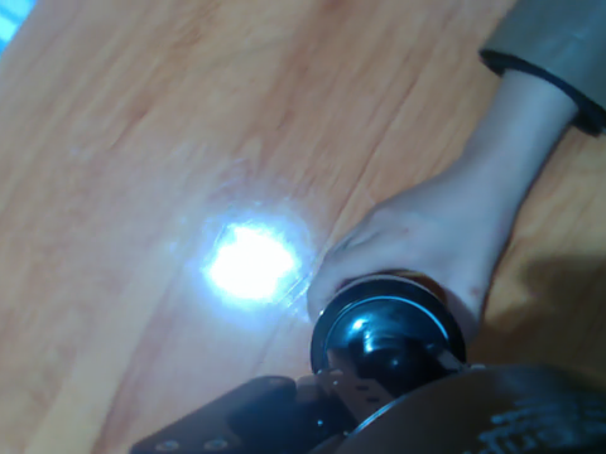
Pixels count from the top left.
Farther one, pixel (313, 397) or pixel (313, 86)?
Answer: pixel (313, 86)
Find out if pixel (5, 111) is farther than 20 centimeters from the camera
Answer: Yes.
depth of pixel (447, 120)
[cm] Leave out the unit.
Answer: 35.4
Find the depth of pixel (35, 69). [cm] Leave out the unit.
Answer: 38.9
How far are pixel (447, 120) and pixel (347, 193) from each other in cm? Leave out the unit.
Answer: 7.6
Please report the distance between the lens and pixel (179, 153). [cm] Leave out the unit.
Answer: 37.3
